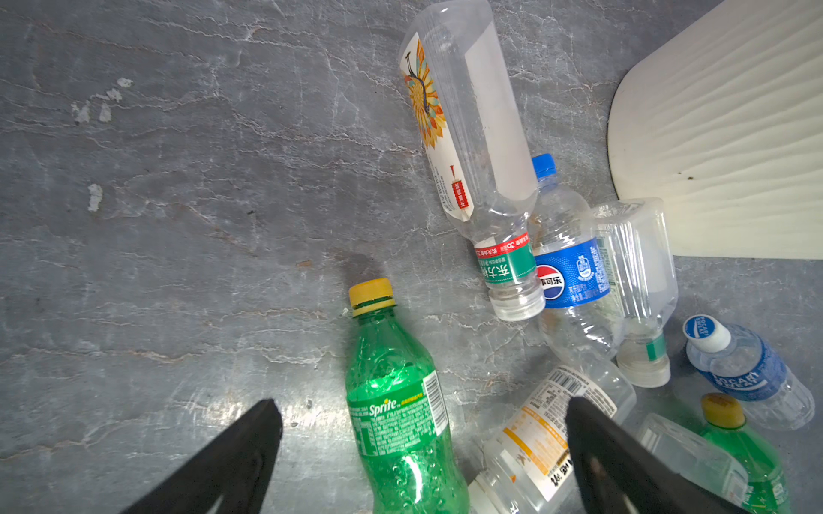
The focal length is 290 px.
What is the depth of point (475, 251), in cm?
23.0
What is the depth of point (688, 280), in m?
0.347
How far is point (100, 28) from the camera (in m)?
0.176
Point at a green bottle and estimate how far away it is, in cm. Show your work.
Position in the image: (392, 386)
Opposite edges: (350, 413), (441, 391)
Span in the image = sqrt((441 - 350)^2 + (413 - 391)^2) = 94 px
Actual span: about 5.7 cm
Depth = focal length * actual span / span in the image = 290 * 5.7 / 94 = 17.6 cm
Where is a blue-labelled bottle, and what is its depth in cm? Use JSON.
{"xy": [581, 318], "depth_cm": 22.0}
